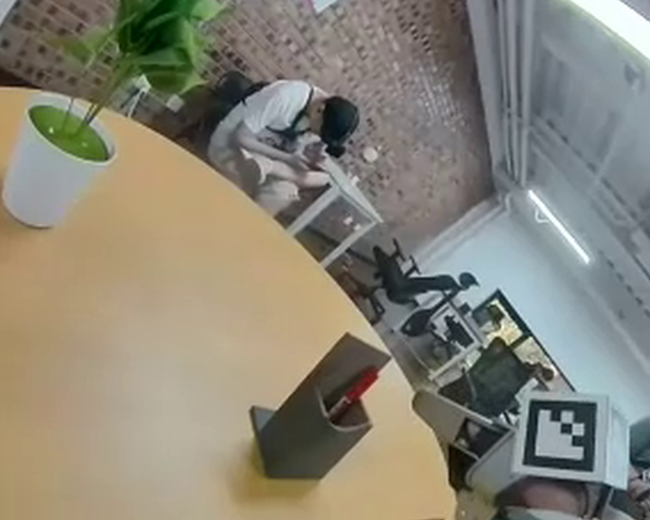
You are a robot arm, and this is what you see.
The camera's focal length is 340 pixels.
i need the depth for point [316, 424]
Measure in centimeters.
I'd say 32.8 cm.
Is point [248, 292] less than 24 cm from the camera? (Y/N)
N
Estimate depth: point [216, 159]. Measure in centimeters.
Estimated at 190.8 cm.
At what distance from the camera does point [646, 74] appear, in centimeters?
124.2 cm from the camera.
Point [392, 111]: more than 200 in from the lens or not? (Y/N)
N
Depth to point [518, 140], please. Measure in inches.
It's 140.8 in away.
